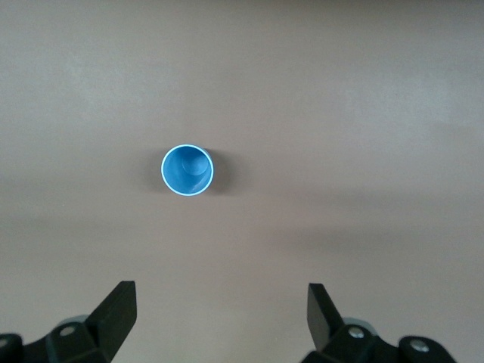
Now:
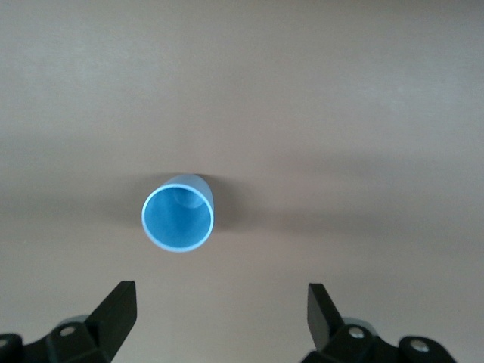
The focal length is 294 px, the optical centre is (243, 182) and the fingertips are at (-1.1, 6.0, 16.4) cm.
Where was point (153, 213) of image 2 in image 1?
[169, 168]
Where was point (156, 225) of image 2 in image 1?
[170, 177]
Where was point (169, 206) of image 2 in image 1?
[179, 169]
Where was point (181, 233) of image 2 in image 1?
[188, 186]
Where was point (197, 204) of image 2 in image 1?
[200, 172]
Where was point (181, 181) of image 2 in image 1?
[190, 144]
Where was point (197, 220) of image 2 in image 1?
[200, 180]
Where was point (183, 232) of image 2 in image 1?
[189, 186]
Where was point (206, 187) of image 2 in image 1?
[208, 154]
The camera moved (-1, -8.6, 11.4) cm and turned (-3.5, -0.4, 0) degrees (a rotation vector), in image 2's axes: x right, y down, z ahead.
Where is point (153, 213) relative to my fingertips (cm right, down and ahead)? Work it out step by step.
Same point in image 1: (169, 168)
Lens distortion: small
Corrected for the turn = (169, 168) rotated by (3.5, 0.4, 0) degrees = (171, 150)
Parallax in y = 150 - 213 = -63 px
Pixels from centre = 150 - 182 = -32 px
Depth = (focal length * move down - pixels from centre * move ahead) / parallax = (294 * (-8.6) - (-32) * 11.4) / (-63) = (-2528.4 - (-364.8)) / (-63) = -2163.6 / (-63) = 34.3 cm
Right of the camera = (x - centre x) * depth / focal length = (153 - 243) * 34.3 / 294 = -10.5 cm
Down from the camera = (y - centre y) * depth / focal length = (213 - 182) * 34.3 / 294 = 3.6 cm
Offset = (right, down, depth) - fingertips = (-10.5, 3.6, 34.3) - (-1.1, 6.0, 16.4) = (-9.4, -2.4, 17.9) cm
If I closed now, would that point be between the fingertips? no
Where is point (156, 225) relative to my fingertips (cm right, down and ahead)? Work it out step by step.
Same point in image 1: (170, 177)
Lens distortion: small
Corrected for the turn = (170, 177) rotated by (3.5, 0.4, 0) degrees = (172, 159)
Parallax in y = 159 - 225 = -66 px
Pixels from centre = 159 - 182 = -23 px
Depth = (focal length * move down - pixels from centre * move ahead) / parallax = (294 * (-8.6) - (-23) * 11.4) / (-66) = (-2528.4 - (-262.2)) / (-66) = -2266.2 / (-66) = 34.3 cm
Right of the camera = (x - centre x) * depth / focal length = (156 - 243) * 34.3 / 294 = -10.2 cm
Down from the camera = (y - centre y) * depth / focal length = (225 - 182) * 34.3 / 294 = 5.0 cm
Offset = (right, down, depth) - fingertips = (-10.2, 5.0, 34.3) - (-1.1, 6.0, 16.4) = (-9.1, -1.0, 17.9) cm
If I closed now, would that point be between the fingertips? no
